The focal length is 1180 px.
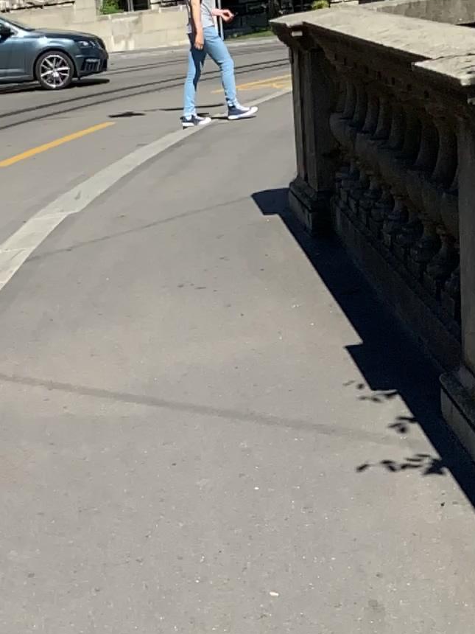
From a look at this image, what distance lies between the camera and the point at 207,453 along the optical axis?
3603 millimetres

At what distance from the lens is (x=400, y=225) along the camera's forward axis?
4.91 meters

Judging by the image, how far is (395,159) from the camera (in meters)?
4.82

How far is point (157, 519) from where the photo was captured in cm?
317

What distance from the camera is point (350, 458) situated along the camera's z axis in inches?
137

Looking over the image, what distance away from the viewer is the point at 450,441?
336 cm

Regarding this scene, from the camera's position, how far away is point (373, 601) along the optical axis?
2.65m

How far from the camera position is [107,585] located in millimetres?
2838
